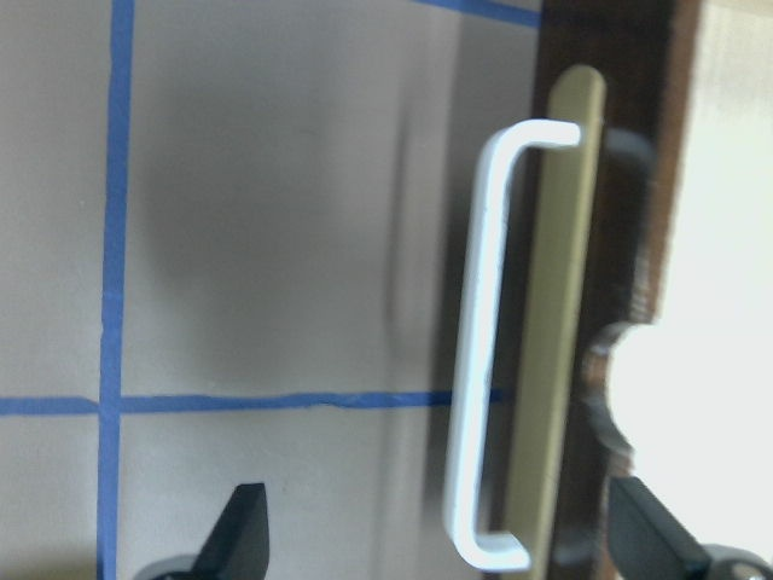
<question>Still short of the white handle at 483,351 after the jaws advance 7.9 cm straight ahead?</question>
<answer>No.</answer>
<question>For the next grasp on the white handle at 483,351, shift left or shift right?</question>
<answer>In this image, the white handle at 483,351 sits on the gripper's right.</answer>
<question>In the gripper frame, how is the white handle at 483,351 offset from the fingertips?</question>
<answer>The hand-frame displacement from the fingertips to the white handle at 483,351 is 2.1 cm right, 3.1 cm up and 4.7 cm forward.</answer>
